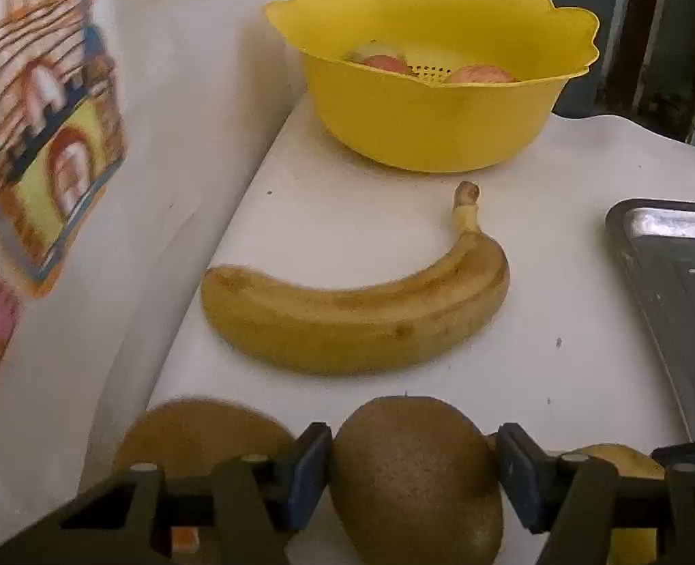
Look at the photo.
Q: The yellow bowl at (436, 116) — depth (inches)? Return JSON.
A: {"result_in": 10.3}
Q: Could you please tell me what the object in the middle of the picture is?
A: It is a ripe banana with some brown patches on its skin.
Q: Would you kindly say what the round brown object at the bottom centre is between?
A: It is between the two dark jaws of the gripper.
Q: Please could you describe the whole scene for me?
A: A white surface holds some fruit, a yellow container with drainage holes and part of a metal tray. A colourful drawing of a building is on the left, and dark gripper jaws reach in from the bottom.
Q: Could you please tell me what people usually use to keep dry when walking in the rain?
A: An umbrella or a raincoat.
